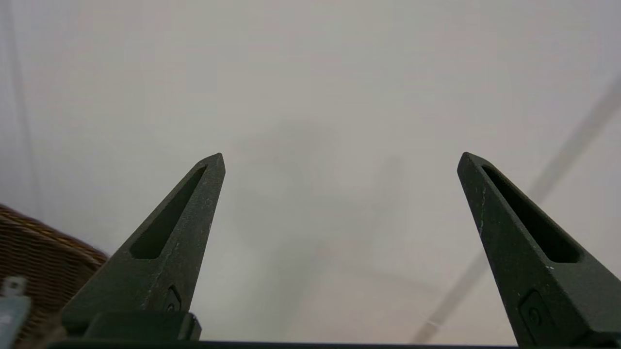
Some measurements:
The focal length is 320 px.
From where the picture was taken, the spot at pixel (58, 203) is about 33.0 cm away.
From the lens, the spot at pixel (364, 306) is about 28.0 cm away.
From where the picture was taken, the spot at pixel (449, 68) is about 20.4 cm away.
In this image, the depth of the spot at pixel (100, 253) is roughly 34.0 cm.
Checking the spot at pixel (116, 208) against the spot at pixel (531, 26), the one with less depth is the spot at pixel (531, 26).
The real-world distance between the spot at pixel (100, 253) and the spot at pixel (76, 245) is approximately 2.6 cm.
